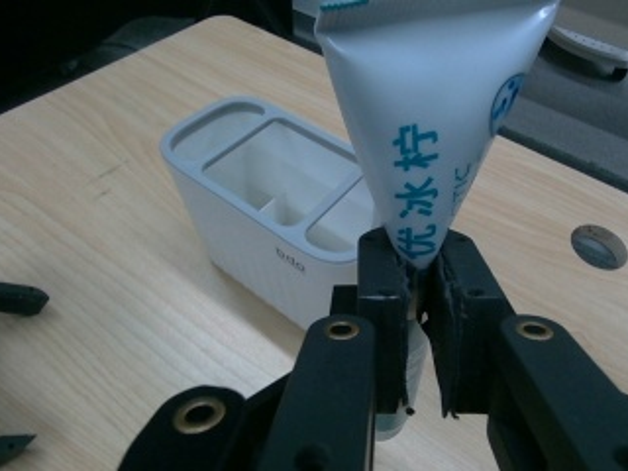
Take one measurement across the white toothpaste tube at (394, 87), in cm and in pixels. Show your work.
Physical size ≈ 3.0 cm
Endpoints: (325, 53), (493, 137)
Size in pixels = √((493 − 325)² + (137 − 53)²) = 188 px
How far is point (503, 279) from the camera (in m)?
0.346
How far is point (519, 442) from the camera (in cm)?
6.8
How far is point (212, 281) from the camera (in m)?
0.323
